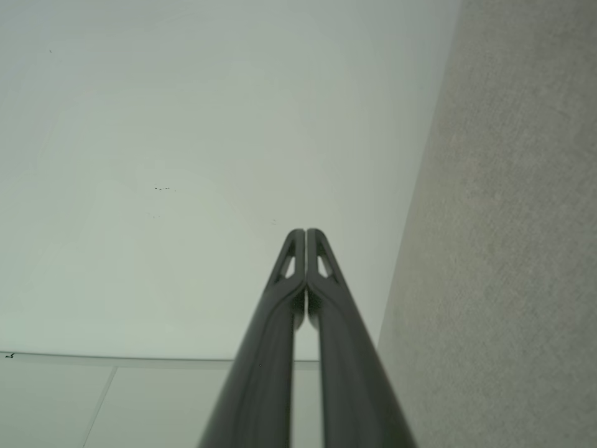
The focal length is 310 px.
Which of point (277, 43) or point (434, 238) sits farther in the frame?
point (277, 43)

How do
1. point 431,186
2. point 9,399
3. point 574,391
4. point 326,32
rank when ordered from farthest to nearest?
1. point 9,399
2. point 326,32
3. point 431,186
4. point 574,391

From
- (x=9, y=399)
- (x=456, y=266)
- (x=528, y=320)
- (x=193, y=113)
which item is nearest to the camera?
(x=528, y=320)

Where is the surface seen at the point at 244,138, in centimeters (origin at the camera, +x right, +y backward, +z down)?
(-10.9, -61.7, -17.4)

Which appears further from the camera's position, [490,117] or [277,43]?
[277,43]

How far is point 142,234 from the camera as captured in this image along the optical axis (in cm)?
77.2

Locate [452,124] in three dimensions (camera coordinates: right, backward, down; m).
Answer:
(0.157, -0.305, -0.101)

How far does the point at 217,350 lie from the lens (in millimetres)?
1047

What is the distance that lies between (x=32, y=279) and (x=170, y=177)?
1.969ft

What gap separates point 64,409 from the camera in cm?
79.9

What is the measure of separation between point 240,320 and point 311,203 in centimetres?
48.1

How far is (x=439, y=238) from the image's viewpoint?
1.075ft

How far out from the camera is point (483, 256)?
245 mm

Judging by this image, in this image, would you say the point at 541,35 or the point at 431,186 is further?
the point at 431,186

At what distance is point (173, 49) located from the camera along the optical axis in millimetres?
528

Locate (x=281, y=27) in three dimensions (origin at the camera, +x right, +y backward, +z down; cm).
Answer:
(-2.9, -50.0, -32.9)

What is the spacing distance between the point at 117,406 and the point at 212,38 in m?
0.934

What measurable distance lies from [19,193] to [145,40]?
1.662ft

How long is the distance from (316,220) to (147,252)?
17.94 inches

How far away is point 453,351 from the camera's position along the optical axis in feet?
0.964

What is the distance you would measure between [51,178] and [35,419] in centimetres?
63.2

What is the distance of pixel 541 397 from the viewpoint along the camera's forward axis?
0.600 ft

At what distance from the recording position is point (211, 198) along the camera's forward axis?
2.309 feet
